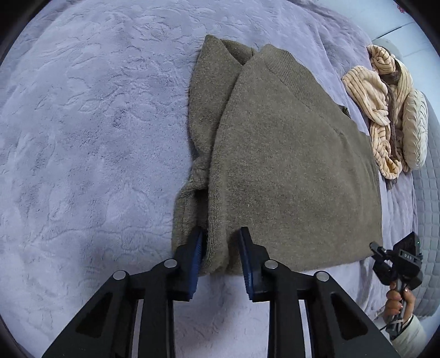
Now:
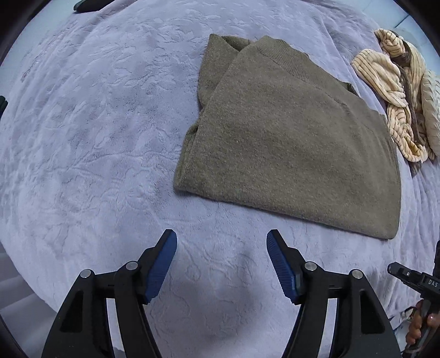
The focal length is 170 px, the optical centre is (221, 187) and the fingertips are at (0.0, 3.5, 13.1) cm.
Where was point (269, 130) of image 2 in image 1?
[283, 185]
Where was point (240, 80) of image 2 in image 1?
[249, 109]
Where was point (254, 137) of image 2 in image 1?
[268, 196]
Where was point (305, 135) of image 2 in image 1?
[313, 183]
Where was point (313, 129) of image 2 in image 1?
[320, 173]
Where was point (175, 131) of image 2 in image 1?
[160, 193]
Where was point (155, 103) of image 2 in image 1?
[127, 145]
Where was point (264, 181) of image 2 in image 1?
[273, 247]
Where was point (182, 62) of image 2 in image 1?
[165, 73]
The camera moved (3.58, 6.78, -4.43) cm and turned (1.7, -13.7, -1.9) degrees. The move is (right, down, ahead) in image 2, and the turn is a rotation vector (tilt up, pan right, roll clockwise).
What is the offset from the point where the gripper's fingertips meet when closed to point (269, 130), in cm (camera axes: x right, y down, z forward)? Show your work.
In image 1: (283, 185)
Lens distortion: small
With the camera's turn undone = (283, 185) rotated by (-1.7, 13.7, 1.9) degrees = (335, 193)
Shift in x = 335 - 269 = 66 px
Pixels from centre = 335 - 221 = 114 px
Depth = (focal length · move right - pixels from centre · move ahead) / shift = (170 · 3.58 - 114 · (-4.43)) / 66 = (608.6 - (-505.02)) / 66 = 1113.62 / 66 = 16.9 cm
Right of the camera ≈ 5.1 cm
Down from the camera ≈ -6.0 cm
From the fingertips = (right, down, depth) - fingertips = (5.1, -6.0, 16.9) - (0.0, 3.5, 13.1) = (5.1, -9.5, 3.8) cm
Would closing now pinch that exact spot? no
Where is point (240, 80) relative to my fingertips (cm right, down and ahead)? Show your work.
In image 1: (249, 109)
Lens distortion: large, but it has little effect on this depth
With the camera's turn undone = (249, 109) rotated by (-1.7, 13.7, 1.9) degrees = (295, 111)
Shift in x = 295 - 240 = 55 px
Pixels from centre = 295 - 221 = 74 px
Depth = (focal length · move right - pixels from centre · move ahead) / shift = (170 · 3.58 - 74 · (-4.43)) / 55 = (608.6 - (-327.82)) / 55 = 936.42 / 55 = 17.0 cm
Right of the camera ≈ 2.2 cm
Down from the camera ≈ -12.6 cm
From the fingertips = (right, down, depth) - fingertips = (2.2, -12.6, 17.0) - (0.0, 3.5, 13.1) = (2.2, -16.1, 3.9) cm
Would closing now pinch that exact spot? no
